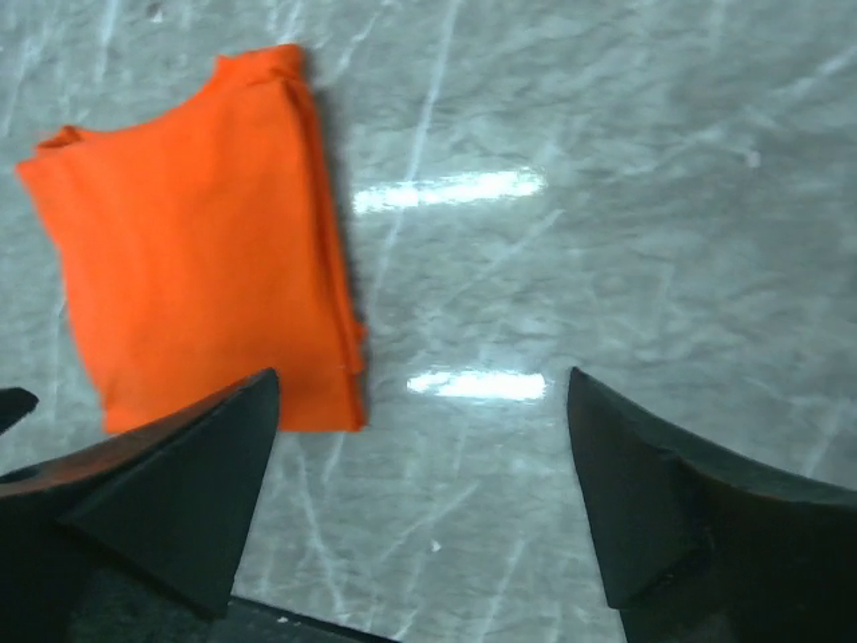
### distance gripper fingertips→the orange cloth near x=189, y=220? No need to be exact.
~24 cm

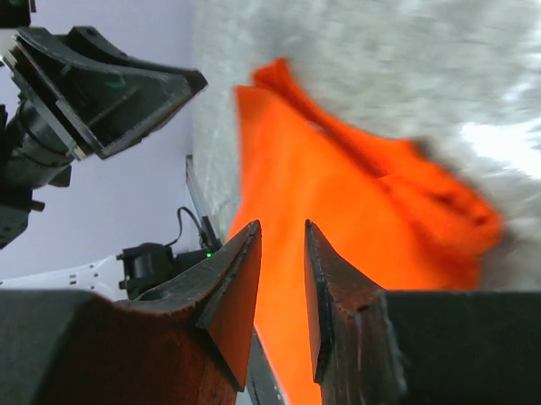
### distance gripper fingertips→the orange cloth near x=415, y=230? No need to be exact.
~6 cm

